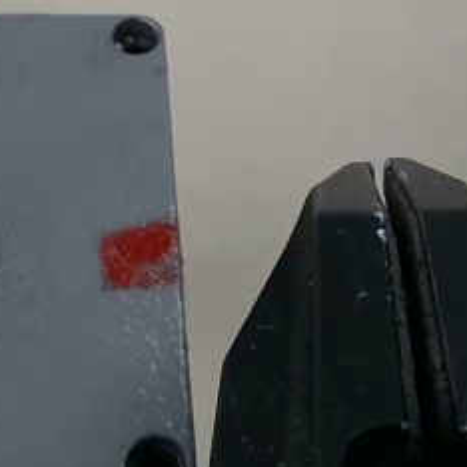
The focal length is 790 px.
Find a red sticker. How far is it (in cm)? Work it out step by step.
Location: (142, 254)
Endpoints: (100, 255), (178, 255)
Span in the image = 178 − 100 = 78 px
Physical span ≈ 1.1 cm
Depth = focal length × physical span ÷ span in the image = 790 × 1.1 ÷ 78 = 11.1 cm
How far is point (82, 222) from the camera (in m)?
0.110
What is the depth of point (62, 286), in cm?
10.4
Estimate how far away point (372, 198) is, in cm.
8.3
